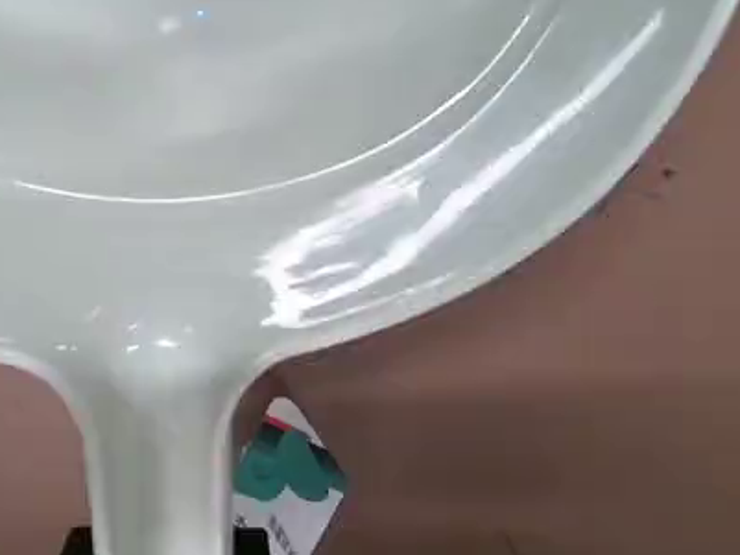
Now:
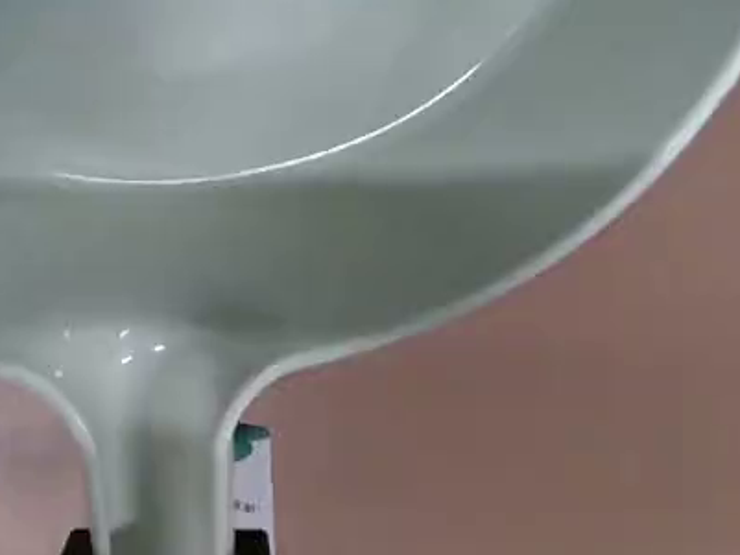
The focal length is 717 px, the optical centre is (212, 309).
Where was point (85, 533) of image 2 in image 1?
on the gripper
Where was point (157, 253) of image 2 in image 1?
out of view
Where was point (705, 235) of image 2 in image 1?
out of view
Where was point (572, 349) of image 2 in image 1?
out of view
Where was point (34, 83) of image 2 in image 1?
out of view
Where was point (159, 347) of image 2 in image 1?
moved
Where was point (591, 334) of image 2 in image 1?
out of view
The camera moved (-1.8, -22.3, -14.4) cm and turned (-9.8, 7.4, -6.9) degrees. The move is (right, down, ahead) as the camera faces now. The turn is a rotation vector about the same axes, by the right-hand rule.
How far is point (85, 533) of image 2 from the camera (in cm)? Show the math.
In image 1: it moves with the camera, so can't triangulate
Estimated depth ≈ 14.9 cm
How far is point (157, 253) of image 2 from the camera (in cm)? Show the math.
In image 1: out of view, so can't triangulate
Estimated depth ≈ 16.1 cm
